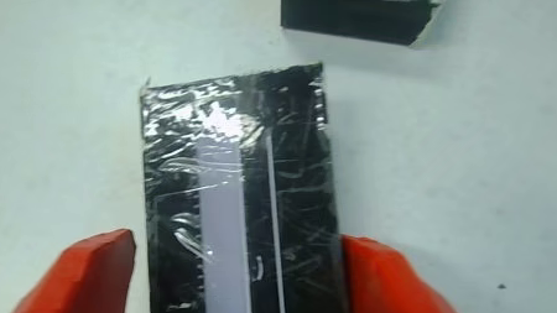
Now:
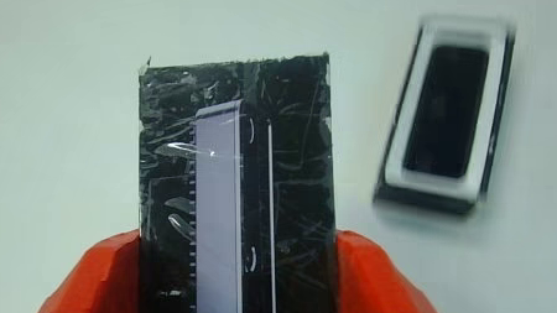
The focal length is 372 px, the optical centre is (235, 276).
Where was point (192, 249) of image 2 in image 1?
moved
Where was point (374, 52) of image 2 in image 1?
out of view
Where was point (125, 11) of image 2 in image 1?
out of view
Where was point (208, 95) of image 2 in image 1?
moved
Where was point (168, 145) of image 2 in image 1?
moved
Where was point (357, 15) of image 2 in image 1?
out of view
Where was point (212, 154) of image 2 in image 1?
moved
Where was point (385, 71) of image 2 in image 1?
out of view
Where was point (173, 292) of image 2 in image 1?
moved
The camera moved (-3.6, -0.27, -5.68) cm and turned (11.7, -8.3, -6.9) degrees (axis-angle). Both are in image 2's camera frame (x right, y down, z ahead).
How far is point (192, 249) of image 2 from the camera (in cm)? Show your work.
Match in image 1: it moved, so can't triangulate
Estimated depth ~ 11.4 cm
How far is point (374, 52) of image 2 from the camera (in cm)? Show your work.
Match in image 1: out of view, so can't triangulate
Estimated depth ~ 25.2 cm
